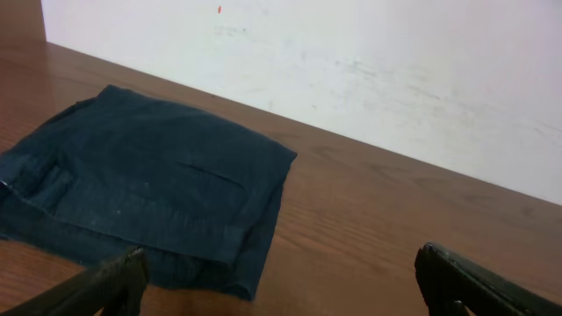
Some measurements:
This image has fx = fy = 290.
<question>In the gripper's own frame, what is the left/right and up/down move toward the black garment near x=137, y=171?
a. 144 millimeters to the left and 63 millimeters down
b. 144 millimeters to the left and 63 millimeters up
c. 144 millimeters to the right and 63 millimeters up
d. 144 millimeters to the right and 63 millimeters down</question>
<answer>a</answer>
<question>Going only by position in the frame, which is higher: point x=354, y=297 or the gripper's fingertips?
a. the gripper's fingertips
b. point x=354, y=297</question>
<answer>a</answer>
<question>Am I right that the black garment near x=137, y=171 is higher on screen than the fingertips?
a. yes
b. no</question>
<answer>a</answer>
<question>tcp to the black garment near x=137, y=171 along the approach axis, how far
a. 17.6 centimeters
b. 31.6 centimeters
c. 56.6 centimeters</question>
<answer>a</answer>
